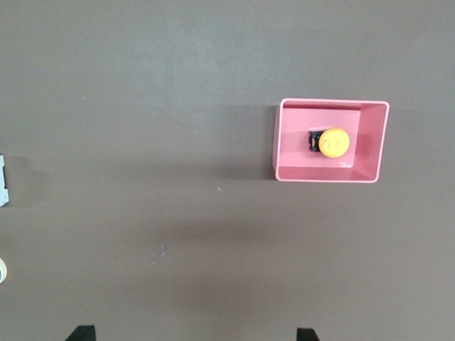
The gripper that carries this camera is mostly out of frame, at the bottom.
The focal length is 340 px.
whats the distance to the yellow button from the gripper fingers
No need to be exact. 36 cm from the fingertips.
